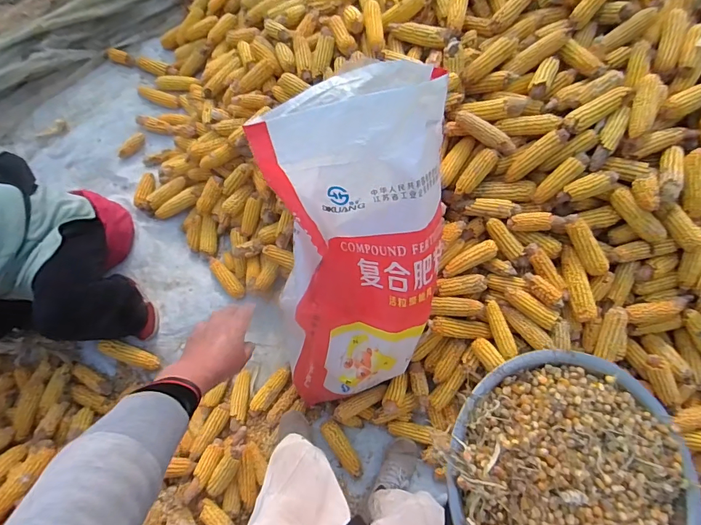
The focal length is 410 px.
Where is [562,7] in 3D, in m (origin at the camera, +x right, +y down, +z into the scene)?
(0.611, -0.733, 1.170)

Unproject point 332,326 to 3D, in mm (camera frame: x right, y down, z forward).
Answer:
(-42, 154, 995)

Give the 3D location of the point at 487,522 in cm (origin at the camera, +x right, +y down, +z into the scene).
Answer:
(14.5, 27.6, 43.1)

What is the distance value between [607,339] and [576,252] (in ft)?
0.773

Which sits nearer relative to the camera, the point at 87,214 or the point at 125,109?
the point at 87,214

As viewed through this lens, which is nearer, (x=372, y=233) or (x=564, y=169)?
(x=372, y=233)

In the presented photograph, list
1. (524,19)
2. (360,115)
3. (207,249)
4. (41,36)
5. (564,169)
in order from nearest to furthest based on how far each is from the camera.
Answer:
1. (360,115)
2. (564,169)
3. (524,19)
4. (207,249)
5. (41,36)

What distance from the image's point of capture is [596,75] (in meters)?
1.066

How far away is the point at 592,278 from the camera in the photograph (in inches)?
41.74

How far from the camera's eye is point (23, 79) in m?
1.642

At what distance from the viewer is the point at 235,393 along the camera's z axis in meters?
1.286

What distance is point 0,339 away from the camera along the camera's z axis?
4.347ft

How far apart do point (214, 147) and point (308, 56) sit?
1.410 feet

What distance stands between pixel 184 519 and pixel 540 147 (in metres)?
1.359

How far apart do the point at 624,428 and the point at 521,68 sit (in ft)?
3.324

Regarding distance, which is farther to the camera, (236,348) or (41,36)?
(41,36)

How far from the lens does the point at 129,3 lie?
165.4 cm

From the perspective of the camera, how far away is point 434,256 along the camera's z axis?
3.111 ft

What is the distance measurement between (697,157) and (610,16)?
1.531 feet

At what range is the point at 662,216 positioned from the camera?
98.4 cm

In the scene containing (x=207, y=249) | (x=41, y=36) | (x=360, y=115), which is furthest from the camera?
(x=41, y=36)

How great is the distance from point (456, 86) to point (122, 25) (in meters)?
1.418

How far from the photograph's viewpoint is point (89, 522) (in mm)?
302
